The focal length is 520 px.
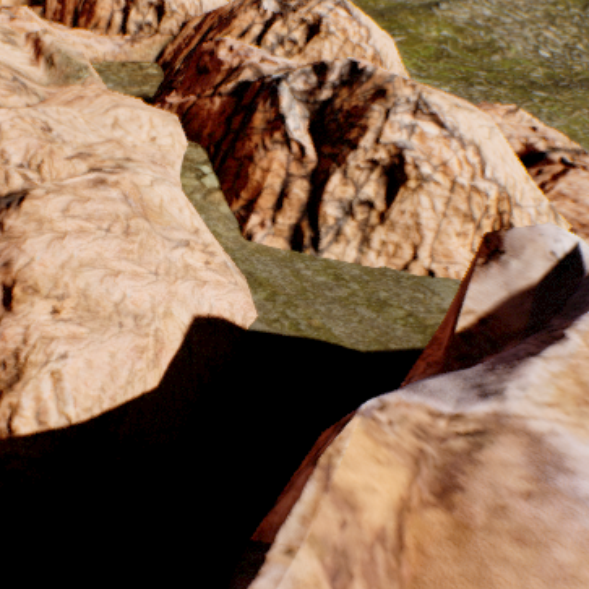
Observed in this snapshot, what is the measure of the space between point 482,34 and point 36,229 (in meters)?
54.4

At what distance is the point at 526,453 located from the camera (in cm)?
495

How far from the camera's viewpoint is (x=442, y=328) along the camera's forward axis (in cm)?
944

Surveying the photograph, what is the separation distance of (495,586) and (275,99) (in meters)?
20.2

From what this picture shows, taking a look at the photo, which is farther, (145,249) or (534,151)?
(534,151)

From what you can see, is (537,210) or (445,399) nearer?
(445,399)

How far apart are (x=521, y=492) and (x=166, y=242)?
1230 centimetres

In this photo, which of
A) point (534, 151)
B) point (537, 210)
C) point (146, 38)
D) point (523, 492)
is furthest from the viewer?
point (146, 38)

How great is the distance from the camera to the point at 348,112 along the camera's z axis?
21210 millimetres

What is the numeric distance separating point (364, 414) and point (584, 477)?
1868mm

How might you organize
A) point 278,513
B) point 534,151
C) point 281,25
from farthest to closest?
point 281,25, point 534,151, point 278,513

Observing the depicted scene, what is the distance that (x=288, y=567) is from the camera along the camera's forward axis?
2993mm

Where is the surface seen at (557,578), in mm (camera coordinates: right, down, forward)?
(1809, 2014, 4033)

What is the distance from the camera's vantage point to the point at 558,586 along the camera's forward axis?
157 inches

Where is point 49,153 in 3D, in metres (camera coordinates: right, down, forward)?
(-7.85, -4.53, 15.54)

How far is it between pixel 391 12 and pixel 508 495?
199 feet

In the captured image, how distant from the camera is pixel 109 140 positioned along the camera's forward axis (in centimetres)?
1878

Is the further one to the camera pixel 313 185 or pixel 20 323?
pixel 313 185

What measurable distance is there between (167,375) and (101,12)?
130 feet

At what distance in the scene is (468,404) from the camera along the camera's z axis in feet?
18.0

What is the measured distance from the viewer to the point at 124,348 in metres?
11.4

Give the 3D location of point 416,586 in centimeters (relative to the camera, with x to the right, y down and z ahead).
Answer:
(81, 204, 380)

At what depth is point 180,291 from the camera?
14118 mm
